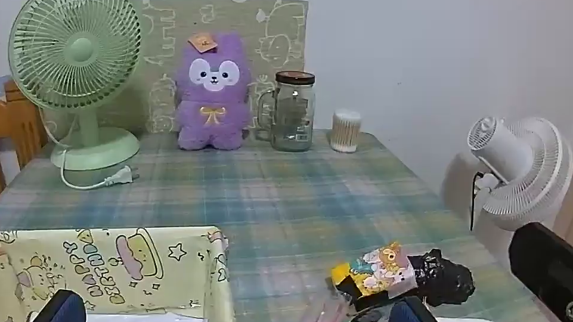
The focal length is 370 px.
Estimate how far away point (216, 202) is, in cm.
50.8
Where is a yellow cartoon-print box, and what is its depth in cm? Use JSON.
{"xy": [123, 271], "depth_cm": 28.1}
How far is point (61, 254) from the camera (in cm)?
26.9
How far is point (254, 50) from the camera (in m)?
0.700
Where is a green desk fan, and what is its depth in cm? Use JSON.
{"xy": [76, 34], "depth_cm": 46.1}
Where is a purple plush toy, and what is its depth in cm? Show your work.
Position in the image: (212, 79)
Endpoints: (178, 91), (247, 90)
Apparent span = √((247 − 178)² + (91 − 90)²) = 69 px
Real span ≈ 12.6 cm
Depth = focal length × real span / apparent span = 370 × 12.6 / 69 = 67.6 cm
